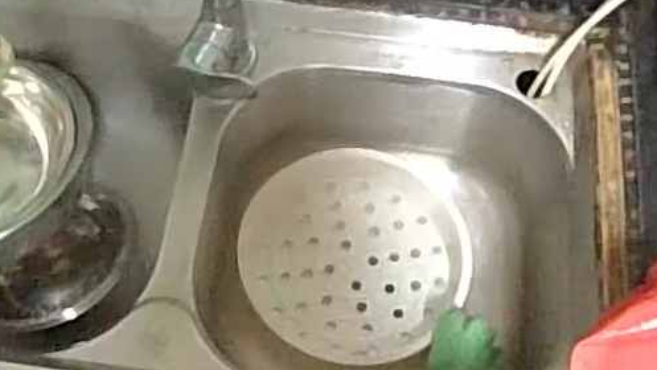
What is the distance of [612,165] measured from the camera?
707 mm

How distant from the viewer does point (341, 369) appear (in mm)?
794

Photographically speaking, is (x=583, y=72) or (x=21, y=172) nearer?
(x=583, y=72)

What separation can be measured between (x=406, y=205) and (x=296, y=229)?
0.116m

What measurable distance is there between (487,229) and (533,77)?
151 millimetres

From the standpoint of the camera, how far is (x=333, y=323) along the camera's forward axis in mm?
813

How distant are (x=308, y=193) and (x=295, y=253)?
0.216 ft

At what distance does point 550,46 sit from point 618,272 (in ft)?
0.728

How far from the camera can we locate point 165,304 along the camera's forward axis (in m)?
0.673

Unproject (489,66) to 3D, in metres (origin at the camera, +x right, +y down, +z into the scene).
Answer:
(0.147, -0.108, 0.778)

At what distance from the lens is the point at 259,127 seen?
77.7 cm

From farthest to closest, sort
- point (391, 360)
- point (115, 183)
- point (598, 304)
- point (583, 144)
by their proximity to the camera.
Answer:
1. point (115, 183)
2. point (391, 360)
3. point (583, 144)
4. point (598, 304)

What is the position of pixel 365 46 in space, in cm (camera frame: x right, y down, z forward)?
(3.4, -12.9, 78.6)

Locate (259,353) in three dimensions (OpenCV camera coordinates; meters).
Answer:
(-0.064, 0.157, 0.779)

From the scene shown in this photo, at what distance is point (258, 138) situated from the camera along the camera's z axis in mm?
779

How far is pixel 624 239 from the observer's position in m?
0.671

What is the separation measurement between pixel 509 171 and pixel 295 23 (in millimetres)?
245

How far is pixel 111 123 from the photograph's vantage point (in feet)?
3.000

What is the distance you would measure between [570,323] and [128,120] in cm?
51.3

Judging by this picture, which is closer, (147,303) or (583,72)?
(147,303)

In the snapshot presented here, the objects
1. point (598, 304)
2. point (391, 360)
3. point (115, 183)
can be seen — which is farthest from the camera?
point (115, 183)

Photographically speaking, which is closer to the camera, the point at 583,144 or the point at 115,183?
the point at 583,144

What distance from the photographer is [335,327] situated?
0.811 meters
